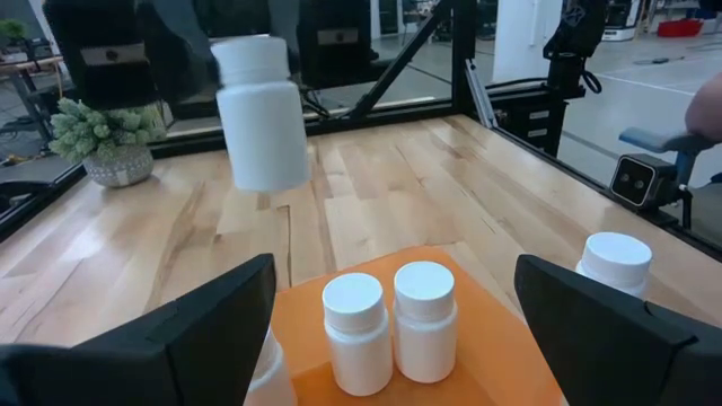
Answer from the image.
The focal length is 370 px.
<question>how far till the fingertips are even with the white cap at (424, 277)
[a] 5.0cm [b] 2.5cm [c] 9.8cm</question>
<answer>c</answer>
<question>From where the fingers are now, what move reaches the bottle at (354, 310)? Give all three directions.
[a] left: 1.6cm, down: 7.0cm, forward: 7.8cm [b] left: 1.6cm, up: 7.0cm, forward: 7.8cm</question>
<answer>a</answer>
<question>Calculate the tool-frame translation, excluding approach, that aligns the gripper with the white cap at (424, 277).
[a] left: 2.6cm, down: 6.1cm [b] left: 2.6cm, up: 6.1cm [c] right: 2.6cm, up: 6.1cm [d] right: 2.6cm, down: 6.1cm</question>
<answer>d</answer>
